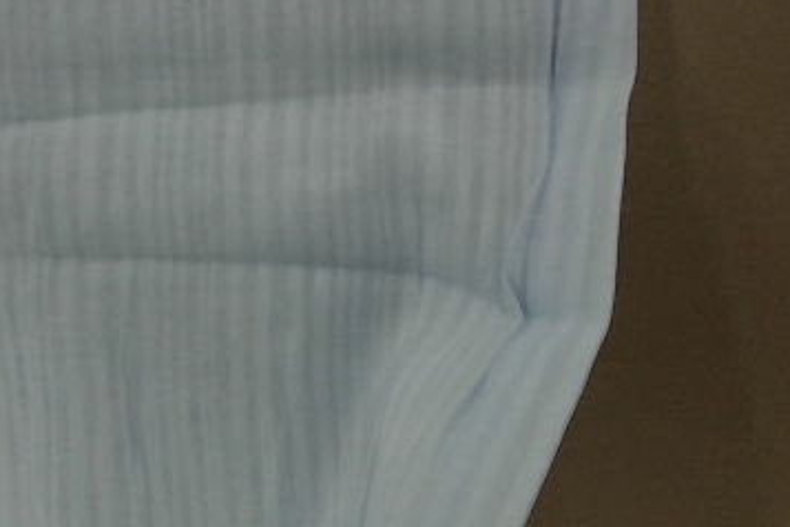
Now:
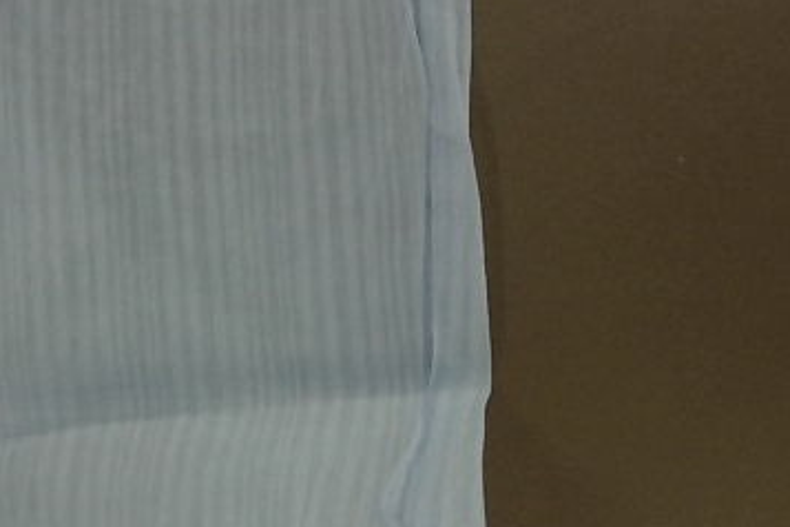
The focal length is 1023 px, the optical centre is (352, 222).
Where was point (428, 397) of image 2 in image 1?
[554, 88]
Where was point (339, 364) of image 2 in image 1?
[441, 42]
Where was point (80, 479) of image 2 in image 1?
[100, 175]
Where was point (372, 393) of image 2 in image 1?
[480, 80]
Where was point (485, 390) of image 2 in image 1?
[627, 80]
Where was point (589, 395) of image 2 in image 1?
[750, 96]
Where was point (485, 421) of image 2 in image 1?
[619, 124]
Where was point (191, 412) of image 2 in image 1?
[247, 97]
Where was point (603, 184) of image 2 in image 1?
out of view
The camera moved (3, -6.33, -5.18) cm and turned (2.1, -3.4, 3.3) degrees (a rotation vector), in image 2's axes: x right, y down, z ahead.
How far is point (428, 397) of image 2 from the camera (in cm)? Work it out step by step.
Match in image 1: (554, 88)
Lens distortion: small
Corrected for the turn = (554, 88) rotated by (-2.1, 3.4, -3.3) degrees = (610, 111)
Disparity in y = 111 - 397 = -286 px
Pixels from centre = 111 - 222 = -111 px
Depth = (focal length * move down - pixels from centre * move ahead) / disparity = (1023 * (-6.33) - (-111) * (-5.18)) / (-286) = (-6475.59 - 574.98) / (-286) = -7050.57 / (-286) = 24.7 cm
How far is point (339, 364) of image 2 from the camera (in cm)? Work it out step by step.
Match in image 1: (441, 42)
Lens distortion: small
Corrected for the turn = (441, 42) rotated by (-2.1, 3.4, -3.3) degrees = (492, 73)
Disparity in y = 73 - 364 = -291 px
Pixels from centre = 73 - 222 = -149 px
Depth = (focal length * move down - pixels from centre * move ahead) / disparity = (1023 * (-6.33) - (-149) * (-5.18)) / (-291) = (-6475.59 - 771.82) / (-291) = -7247.41 / (-291) = 24.9 cm
